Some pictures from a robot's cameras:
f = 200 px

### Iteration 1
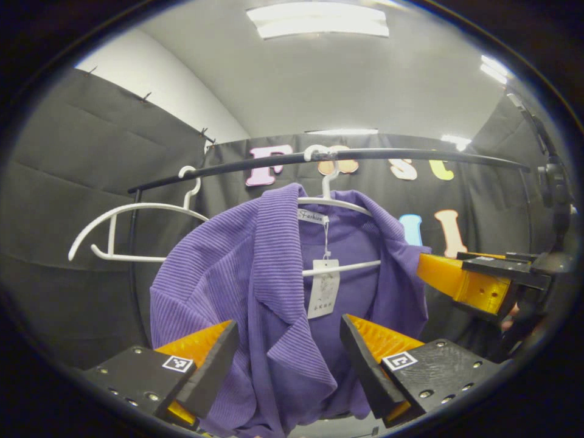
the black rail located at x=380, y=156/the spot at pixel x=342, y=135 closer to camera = the black rail located at x=380, y=156

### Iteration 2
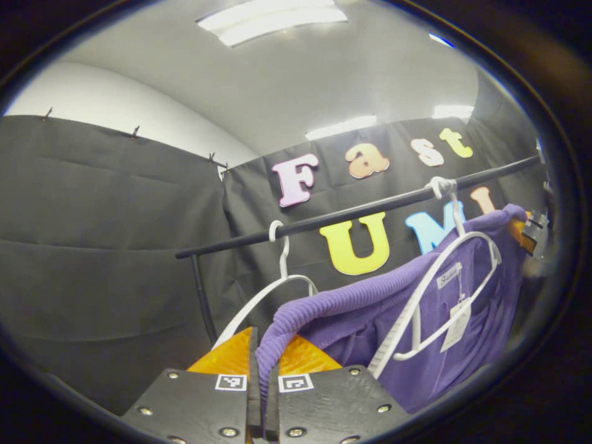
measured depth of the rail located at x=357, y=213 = 0.28 m
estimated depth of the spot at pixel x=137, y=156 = 0.85 m
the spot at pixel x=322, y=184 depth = 1.22 m
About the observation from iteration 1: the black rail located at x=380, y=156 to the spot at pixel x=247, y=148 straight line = 1.35 m
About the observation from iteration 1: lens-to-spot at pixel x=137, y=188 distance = 0.40 m
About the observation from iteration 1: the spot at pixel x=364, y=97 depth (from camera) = 1.74 m
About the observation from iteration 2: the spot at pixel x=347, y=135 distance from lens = 1.27 m
